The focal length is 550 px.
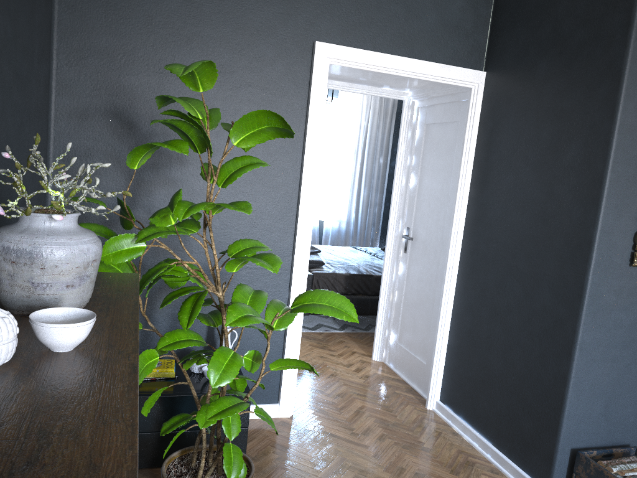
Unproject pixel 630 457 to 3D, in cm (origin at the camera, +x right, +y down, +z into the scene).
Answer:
(151, 101, 266)

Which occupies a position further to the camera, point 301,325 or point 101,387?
point 301,325

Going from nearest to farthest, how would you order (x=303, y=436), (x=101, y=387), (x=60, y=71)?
(x=101, y=387) < (x=60, y=71) < (x=303, y=436)

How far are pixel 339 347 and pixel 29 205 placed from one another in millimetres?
3899

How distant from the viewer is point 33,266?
1207 millimetres

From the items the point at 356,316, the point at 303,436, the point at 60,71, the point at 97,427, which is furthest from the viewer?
the point at 303,436

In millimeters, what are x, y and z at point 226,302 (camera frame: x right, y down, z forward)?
(-548, 326, 3270)

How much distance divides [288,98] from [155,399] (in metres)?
1.81

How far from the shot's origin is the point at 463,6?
11.2ft

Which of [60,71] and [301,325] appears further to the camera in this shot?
[301,325]

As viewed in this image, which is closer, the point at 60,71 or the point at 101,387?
the point at 101,387

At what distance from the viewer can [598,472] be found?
102 inches

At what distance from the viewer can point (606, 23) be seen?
2.60 m

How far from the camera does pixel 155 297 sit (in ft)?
10.3

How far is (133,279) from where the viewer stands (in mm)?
1711

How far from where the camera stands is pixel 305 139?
3.24 m

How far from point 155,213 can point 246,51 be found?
1635mm

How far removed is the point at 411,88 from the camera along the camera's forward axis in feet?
13.6

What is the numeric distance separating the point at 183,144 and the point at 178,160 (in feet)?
3.89

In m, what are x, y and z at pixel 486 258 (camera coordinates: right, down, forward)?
(1.03, 0.07, 3.39)

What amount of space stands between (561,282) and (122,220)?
83.1 inches

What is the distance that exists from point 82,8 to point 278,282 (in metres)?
1.80

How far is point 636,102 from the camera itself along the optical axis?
2.53 meters
